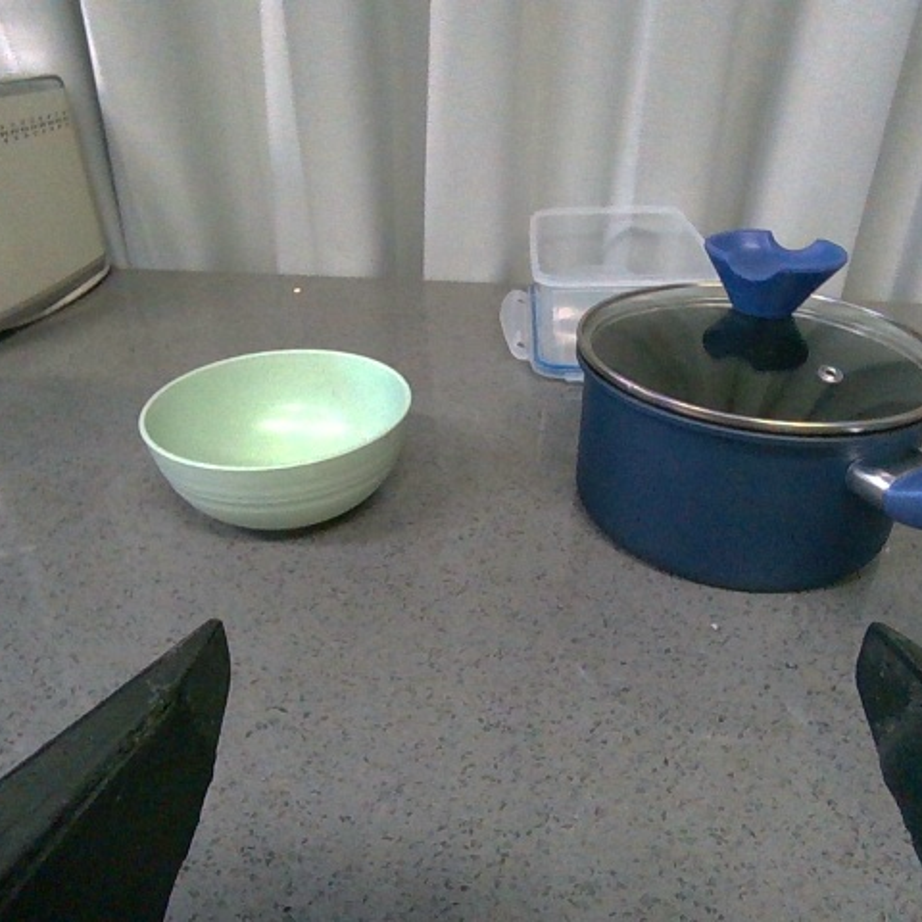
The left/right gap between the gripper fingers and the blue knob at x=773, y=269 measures 4.8 inches right.
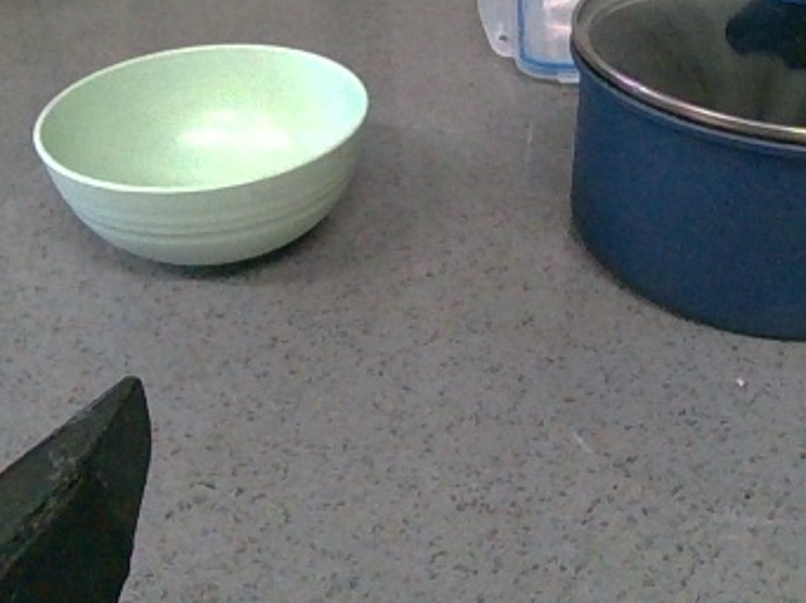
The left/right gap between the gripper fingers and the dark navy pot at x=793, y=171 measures 4.2 inches right.
